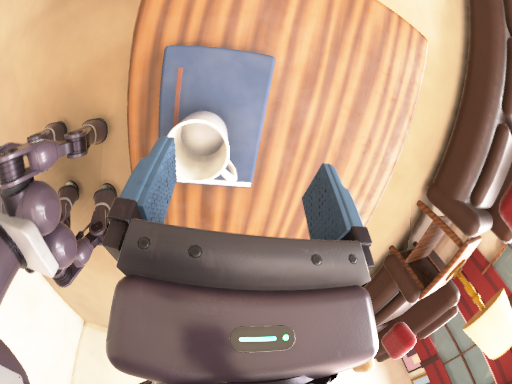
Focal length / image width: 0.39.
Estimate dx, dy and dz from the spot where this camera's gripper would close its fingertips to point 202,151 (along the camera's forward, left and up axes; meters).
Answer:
(0.208, 0.089, 0.058)

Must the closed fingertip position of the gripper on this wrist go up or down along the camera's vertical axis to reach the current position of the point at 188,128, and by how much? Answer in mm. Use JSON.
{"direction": "up", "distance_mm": 95}

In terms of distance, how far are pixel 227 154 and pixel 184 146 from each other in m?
0.12

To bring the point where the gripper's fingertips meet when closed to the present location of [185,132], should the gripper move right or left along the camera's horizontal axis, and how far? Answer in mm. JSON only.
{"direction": "left", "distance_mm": 115}

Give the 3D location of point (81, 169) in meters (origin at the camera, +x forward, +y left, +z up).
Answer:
(0.735, 0.900, 0.116)

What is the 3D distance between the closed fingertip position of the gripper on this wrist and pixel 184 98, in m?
0.24

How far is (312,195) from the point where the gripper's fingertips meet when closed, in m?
0.05

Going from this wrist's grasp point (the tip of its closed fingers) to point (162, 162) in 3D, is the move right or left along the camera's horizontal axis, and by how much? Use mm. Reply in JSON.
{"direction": "left", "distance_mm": 42}

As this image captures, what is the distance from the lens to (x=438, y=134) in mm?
938

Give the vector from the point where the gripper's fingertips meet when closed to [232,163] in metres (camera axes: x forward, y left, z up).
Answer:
(0.236, 0.038, 0.039)

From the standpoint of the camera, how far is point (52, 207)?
324 millimetres

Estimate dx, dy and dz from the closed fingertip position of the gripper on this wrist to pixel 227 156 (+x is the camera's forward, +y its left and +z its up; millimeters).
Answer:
(127, 31, 33)

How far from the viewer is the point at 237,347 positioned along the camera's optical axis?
0.137 feet

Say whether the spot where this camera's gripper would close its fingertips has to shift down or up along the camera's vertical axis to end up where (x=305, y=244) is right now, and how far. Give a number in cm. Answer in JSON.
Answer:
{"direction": "down", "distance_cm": 3.4}

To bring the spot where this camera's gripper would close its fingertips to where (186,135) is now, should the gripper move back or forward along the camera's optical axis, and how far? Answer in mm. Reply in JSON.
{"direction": "forward", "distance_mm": 188}

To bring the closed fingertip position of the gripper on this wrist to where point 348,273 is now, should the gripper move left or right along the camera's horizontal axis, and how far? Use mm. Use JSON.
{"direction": "right", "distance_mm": 42}

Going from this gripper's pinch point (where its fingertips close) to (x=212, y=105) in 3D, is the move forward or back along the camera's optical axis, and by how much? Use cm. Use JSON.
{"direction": "forward", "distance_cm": 17.4}

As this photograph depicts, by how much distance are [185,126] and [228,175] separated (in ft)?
0.40

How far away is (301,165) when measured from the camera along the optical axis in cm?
42.2

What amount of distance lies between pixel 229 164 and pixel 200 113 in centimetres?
10.0
